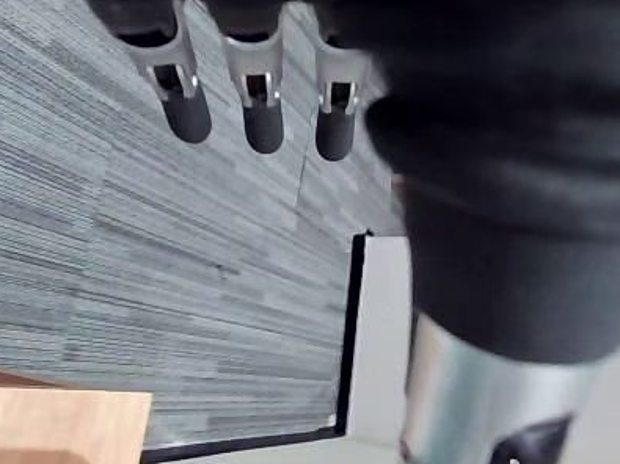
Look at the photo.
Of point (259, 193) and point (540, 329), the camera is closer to point (540, 329).
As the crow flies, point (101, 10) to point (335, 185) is 131.6 centimeters.
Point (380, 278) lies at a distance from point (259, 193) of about 52.9 centimeters.
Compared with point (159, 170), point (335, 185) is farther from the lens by 56.3 centimeters.
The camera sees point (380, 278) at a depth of 142.7 centimeters.
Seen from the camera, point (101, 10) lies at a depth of 9.6 centimeters.
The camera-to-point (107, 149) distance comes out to 75.4 centimeters.
